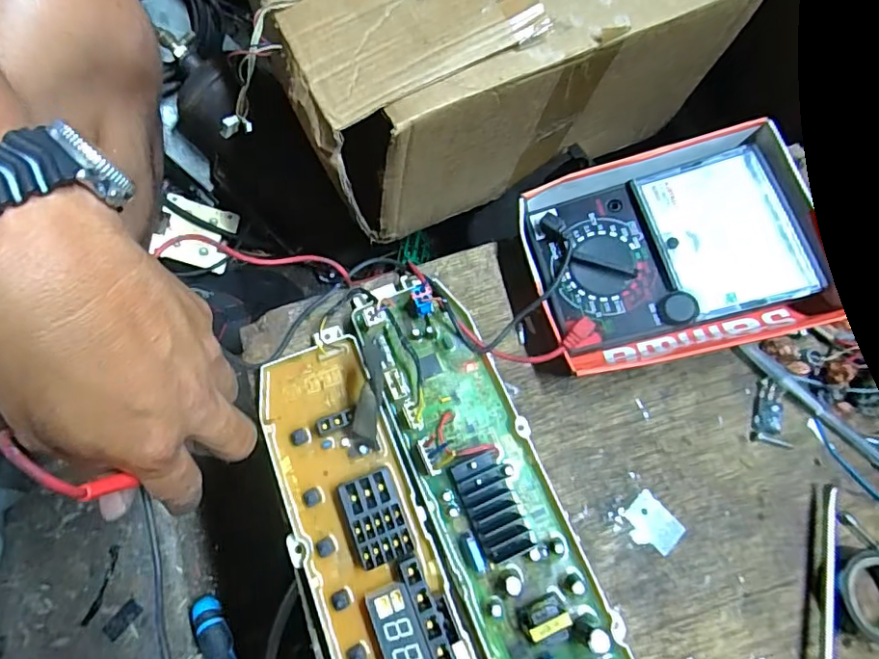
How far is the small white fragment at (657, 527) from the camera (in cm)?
33.9
